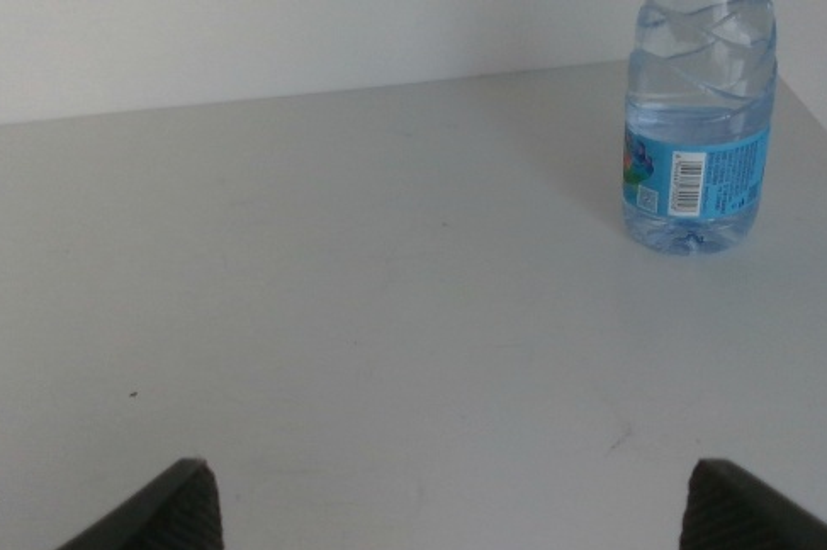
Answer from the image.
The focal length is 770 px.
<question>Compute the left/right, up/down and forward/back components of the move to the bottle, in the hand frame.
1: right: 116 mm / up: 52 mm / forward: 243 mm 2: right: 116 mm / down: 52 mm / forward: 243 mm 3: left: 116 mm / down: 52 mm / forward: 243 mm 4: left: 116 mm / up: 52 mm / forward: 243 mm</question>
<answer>1</answer>
